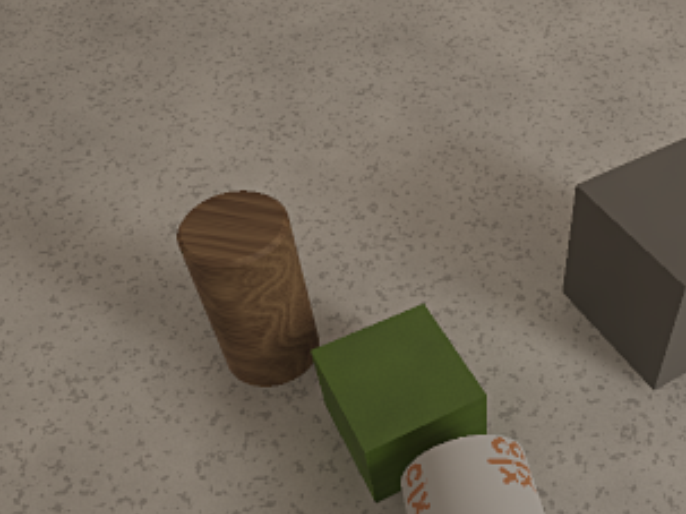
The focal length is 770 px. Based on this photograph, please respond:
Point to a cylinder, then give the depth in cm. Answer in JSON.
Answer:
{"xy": [252, 286], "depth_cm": 20.9}

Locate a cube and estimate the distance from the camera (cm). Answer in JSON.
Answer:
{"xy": [680, 257], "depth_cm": 19.5}

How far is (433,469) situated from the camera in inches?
7.11

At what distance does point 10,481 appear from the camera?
0.232 meters

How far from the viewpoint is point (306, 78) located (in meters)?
0.361

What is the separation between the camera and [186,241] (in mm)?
210

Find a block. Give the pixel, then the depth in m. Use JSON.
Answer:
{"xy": [397, 395], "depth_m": 0.201}

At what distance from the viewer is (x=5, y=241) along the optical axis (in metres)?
0.305
